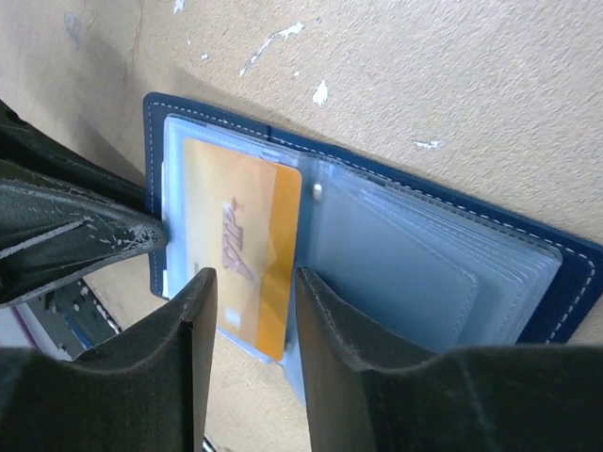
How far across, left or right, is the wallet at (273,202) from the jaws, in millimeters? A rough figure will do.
right 6

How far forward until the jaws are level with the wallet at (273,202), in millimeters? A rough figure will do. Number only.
18

